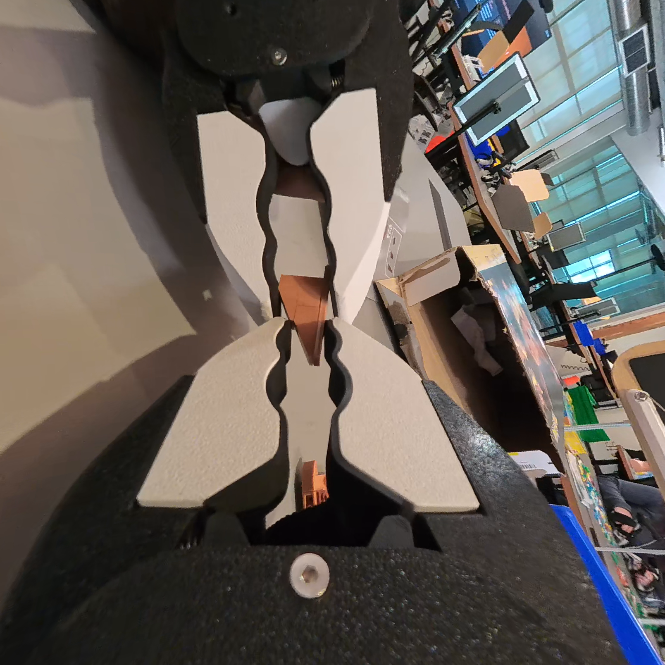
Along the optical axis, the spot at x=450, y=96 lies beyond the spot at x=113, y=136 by 3.006 m.
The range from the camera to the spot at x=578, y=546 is 0.225 m.
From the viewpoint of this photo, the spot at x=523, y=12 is 2.879 m away.
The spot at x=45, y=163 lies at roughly 0.143 m from the camera.
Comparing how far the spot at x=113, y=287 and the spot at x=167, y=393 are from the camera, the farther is the spot at x=113, y=287.
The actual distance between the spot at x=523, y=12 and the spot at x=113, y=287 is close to 4.052 m.
